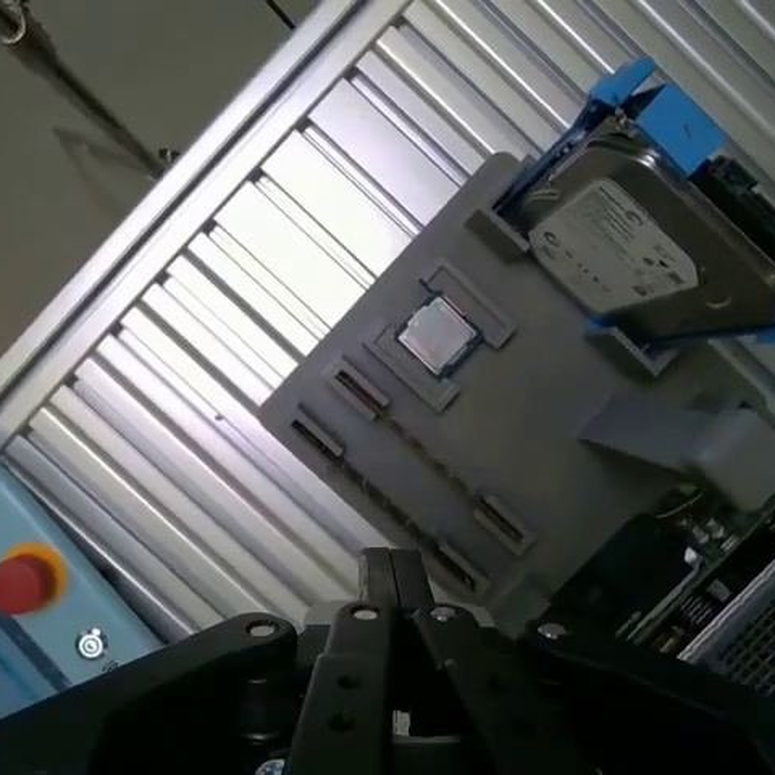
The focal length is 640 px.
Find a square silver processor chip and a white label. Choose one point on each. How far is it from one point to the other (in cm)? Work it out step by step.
Square silver processor chip: pixel (435, 335), depth ≈ 34.8 cm
White label: pixel (604, 249), depth ≈ 28.2 cm
Gap in the image plane ≈ 7.4 cm
Depth gap = 34.8 - 28.2 = 6.6 cm
Straight-line distance = sqrt(gap in the image plane^2 + depth gap^2) = sqrt(7.4^2 + 6.6^2) = 9.9 cm
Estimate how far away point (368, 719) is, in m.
0.079
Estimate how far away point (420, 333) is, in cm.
34.7
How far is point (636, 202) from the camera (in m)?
0.236
